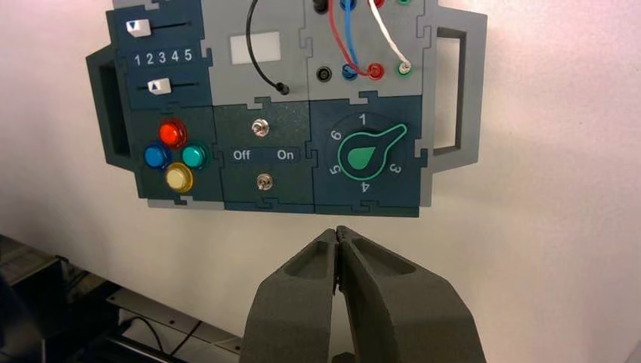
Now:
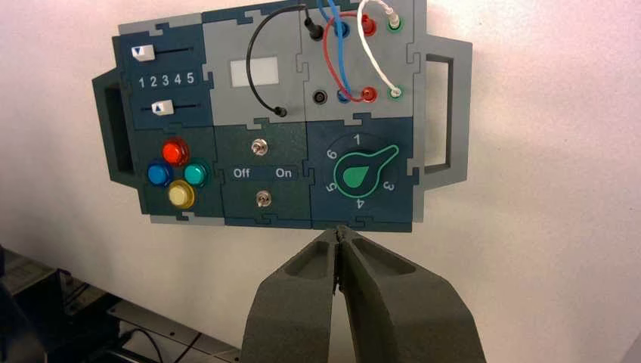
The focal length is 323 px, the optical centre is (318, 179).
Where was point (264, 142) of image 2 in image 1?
[265, 122]
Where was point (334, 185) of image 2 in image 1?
[338, 167]
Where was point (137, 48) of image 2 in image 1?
[132, 23]
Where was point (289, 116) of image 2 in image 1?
[291, 94]
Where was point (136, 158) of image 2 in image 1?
[132, 140]
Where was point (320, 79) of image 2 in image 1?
[324, 55]
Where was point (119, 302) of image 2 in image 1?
[119, 290]
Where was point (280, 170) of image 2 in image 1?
[281, 152]
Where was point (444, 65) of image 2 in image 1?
[455, 41]
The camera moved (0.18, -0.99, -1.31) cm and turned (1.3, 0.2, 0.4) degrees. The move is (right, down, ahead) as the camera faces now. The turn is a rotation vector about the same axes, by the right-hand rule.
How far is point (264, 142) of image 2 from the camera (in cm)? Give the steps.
In image 1: (265, 122)
Lens distortion: small
With the camera's turn undone = (265, 122) rotated by (-1.3, -0.2, -0.4) degrees = (264, 130)
Shift in y = 130 − 142 = -12 px
Pixels from centre = 130 − 179 = -49 px
Depth = (focal length × move down − pixels from centre × move ahead) / shift = (323 × (-0.99) − (-49) × (-1.31)) / (-12) = (-319.77 − 64.19) / (-12) = -383.96 / (-12) = 32.0 cm
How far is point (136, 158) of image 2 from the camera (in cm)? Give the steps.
In image 1: (132, 140)
Lens distortion: small
With the camera's turn undone = (132, 140) rotated by (-1.3, -0.2, -0.4) degrees = (131, 149)
Shift in y = 149 − 158 = -9 px, too small to triangulate
Estimated depth ≈ 36.4 cm
